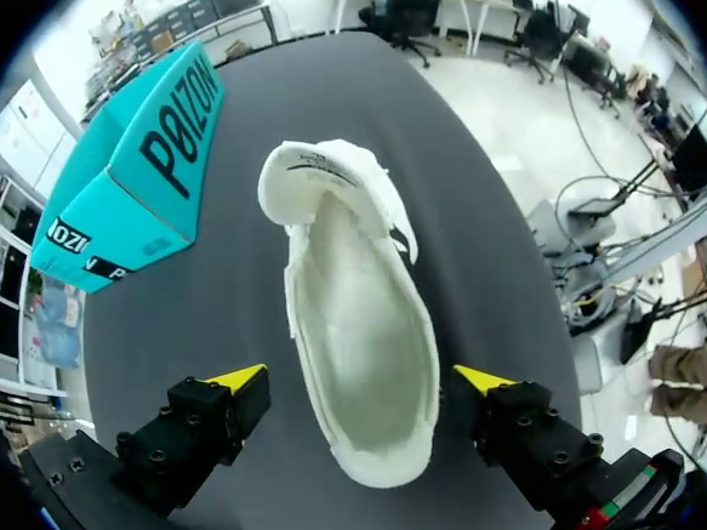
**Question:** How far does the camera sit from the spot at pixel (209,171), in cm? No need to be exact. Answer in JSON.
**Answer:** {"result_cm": 32}

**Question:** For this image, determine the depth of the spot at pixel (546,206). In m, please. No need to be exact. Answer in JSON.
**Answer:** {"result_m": 0.76}

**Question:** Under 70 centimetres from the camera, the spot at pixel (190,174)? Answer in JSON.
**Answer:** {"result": true}

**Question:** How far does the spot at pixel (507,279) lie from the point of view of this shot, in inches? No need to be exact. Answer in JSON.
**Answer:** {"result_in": 9}

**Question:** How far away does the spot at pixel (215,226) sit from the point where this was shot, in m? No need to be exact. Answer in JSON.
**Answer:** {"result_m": 0.28}

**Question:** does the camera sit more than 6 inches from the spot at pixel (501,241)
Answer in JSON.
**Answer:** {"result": true}

